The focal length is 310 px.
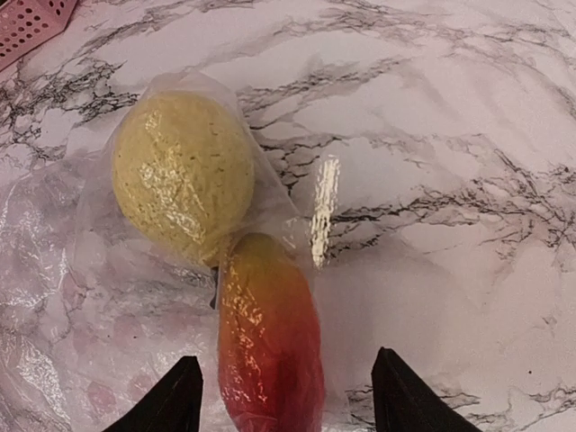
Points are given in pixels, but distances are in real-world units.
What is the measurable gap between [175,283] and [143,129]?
3.75 inches

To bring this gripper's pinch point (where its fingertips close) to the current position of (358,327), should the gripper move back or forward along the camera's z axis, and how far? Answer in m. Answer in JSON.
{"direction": "forward", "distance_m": 0.062}

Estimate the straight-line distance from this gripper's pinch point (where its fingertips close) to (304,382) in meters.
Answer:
0.023

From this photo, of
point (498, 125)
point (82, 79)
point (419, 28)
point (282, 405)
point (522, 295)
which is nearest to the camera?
point (282, 405)

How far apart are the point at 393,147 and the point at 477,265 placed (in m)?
0.087

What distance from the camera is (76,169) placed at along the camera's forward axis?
0.207m

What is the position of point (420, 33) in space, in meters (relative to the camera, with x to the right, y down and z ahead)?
(0.106, -0.137, 0.192)

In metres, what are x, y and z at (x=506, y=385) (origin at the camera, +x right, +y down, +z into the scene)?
(0.136, 0.104, 0.133)

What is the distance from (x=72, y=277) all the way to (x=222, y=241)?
14.3 cm

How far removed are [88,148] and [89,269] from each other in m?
0.095

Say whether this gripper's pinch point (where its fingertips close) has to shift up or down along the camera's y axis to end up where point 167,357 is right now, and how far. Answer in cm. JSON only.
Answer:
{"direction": "down", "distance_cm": 3.6}

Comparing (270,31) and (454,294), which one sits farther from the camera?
(270,31)

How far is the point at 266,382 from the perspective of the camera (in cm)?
10.7

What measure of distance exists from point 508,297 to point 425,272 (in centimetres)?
5.9

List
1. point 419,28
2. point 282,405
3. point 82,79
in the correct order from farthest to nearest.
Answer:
point 82,79, point 419,28, point 282,405

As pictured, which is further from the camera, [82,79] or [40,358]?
[82,79]

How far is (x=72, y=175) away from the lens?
20.7 cm

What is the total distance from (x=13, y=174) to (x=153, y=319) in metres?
0.217

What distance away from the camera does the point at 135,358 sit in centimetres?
16.8

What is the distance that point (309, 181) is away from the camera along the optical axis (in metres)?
0.178

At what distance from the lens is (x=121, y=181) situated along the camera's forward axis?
0.129 m

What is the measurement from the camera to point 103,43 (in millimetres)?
240

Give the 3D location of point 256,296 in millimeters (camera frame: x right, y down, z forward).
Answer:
(-10, 33, 122)

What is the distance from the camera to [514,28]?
0.184 m

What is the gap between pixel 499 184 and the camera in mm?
161

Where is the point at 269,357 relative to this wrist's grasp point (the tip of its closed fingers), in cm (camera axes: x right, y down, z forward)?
(-0.7, 0.4, 1.7)

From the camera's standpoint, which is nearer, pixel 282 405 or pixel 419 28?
pixel 282 405
